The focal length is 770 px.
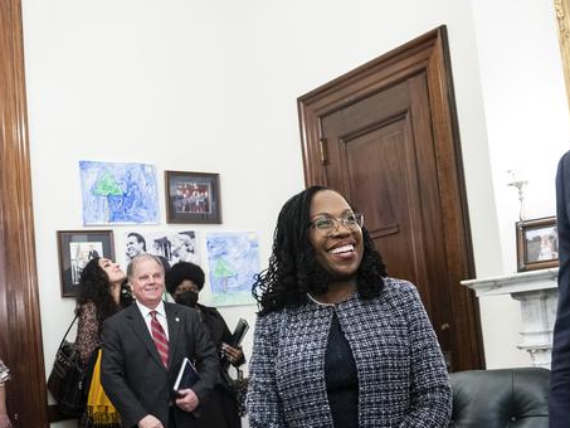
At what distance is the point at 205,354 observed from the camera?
12.7 ft

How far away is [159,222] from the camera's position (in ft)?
16.1

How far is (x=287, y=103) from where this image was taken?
5148mm

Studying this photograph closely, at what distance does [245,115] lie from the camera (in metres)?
5.38

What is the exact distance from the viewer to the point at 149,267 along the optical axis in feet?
12.7

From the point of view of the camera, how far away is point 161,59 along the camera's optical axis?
16.8 feet

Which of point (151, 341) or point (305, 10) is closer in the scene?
point (151, 341)

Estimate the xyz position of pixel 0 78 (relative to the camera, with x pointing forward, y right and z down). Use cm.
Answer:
(460, -158, -75)

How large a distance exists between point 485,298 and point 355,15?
187 cm

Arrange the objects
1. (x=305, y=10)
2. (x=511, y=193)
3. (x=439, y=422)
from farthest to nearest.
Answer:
1. (x=305, y=10)
2. (x=511, y=193)
3. (x=439, y=422)

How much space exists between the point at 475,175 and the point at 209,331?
1.63m

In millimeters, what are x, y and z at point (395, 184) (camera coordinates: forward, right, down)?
(4317, 626, -167)

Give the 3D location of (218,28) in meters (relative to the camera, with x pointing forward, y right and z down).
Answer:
(5.40, -0.44, -1.25)

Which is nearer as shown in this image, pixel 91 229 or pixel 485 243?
pixel 485 243

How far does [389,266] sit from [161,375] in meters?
1.42

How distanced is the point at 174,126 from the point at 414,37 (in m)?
1.73

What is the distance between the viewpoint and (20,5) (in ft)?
15.5

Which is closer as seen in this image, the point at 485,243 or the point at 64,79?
the point at 485,243

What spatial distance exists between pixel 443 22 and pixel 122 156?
6.95ft

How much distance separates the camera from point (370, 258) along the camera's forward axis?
1.86 meters

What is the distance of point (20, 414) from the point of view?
4.30 meters

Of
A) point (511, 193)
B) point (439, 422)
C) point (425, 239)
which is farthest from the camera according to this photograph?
point (425, 239)

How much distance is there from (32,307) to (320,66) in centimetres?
221
